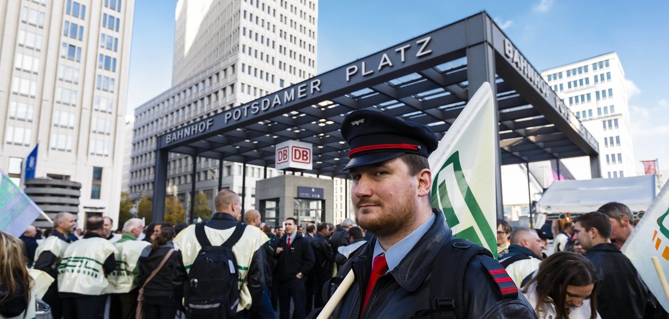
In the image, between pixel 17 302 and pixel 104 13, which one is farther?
pixel 104 13

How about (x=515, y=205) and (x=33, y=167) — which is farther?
(x=515, y=205)

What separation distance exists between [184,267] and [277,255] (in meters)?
4.08

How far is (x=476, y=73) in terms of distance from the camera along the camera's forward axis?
10.4 metres

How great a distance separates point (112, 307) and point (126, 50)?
189ft

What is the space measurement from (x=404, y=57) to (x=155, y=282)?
8654 mm

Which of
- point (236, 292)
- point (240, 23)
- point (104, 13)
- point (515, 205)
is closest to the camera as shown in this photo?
point (236, 292)

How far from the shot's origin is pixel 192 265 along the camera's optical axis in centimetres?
429

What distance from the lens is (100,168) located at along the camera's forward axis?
53.1 metres

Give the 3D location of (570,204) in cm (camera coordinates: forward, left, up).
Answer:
(1294, -687, -131)

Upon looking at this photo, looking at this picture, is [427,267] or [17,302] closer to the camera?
[427,267]

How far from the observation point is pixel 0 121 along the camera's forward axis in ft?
150

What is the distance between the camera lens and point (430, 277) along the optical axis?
4.42ft

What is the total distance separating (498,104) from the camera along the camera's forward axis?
56.3 ft

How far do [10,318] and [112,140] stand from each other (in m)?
57.0

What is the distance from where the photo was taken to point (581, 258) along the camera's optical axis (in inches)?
112

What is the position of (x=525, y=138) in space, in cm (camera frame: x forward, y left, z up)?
(2316, -997, 108)

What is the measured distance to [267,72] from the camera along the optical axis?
7756 cm

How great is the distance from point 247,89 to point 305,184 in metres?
51.3

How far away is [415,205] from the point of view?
1.58m

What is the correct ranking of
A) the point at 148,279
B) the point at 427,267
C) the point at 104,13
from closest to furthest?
the point at 427,267
the point at 148,279
the point at 104,13

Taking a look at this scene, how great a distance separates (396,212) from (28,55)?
58.4 meters

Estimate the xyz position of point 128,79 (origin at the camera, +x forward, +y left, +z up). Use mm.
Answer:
(56688, 26359, 10171)
